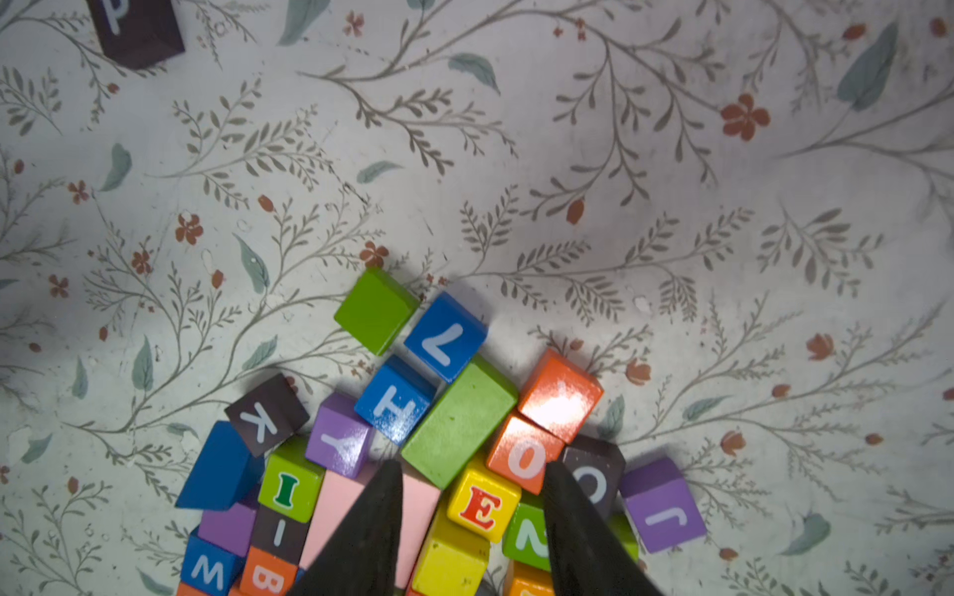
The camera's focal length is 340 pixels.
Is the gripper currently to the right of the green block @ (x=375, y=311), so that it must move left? Yes
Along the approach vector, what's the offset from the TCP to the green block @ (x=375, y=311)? Around 0.077 metres
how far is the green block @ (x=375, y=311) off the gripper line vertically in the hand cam Up: 0.009 metres
